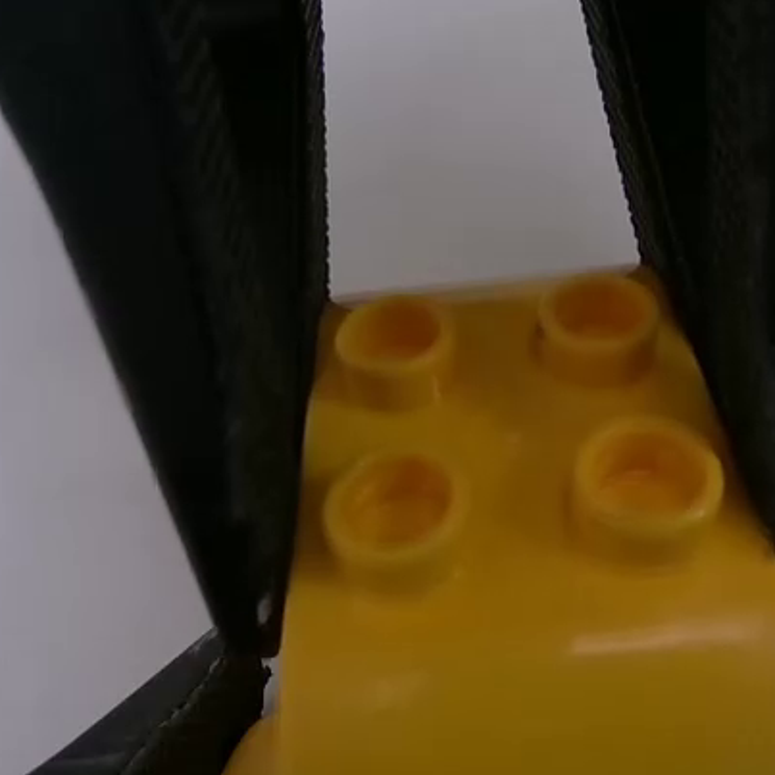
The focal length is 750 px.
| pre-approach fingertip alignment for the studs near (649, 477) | right by 0.012 m, up by 0.042 m |
